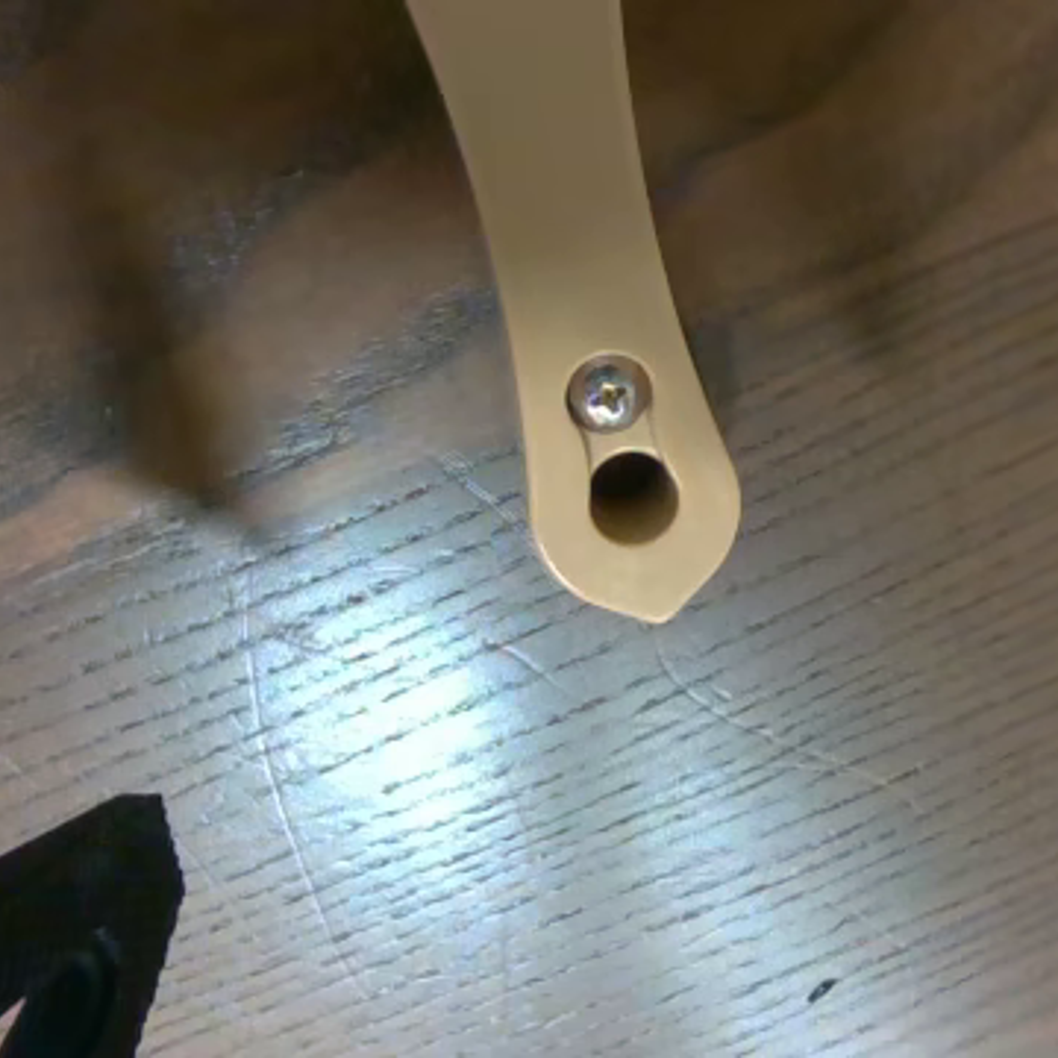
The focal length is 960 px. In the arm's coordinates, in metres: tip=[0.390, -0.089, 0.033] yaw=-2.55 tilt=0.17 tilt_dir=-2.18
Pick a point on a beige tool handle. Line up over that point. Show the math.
Beige tool handle: at (636, 504)
Where the gripper would land: (574, 661)
Offset right in the image ≈ 0.006 m
Offset up in the image ≈ 0.029 m
Image right, in the arm's axes = (cos(yaw), sin(yaw)) = (cos(-2.55), sin(-2.55)) = (-0.830, -0.558)
Image up, in the arm's axes = (-sin(yaw), cos(yaw)) = (0.558, -0.830)
Move = offset right × image right + offset up × image up = 0.006 × (-0.830, -0.558) + 0.029 × (0.558, -0.830) = (0.011, -0.027) m
Goal = tip + move = (0.390, -0.089) + (0.011, -0.027) = (0.401, -0.116) m
Length of the move = √(0.011² + (-0.027)²) = 0.029 m
Lined up to begin with (within 0.02 m)? 0.029 ≥ 0.02, so no
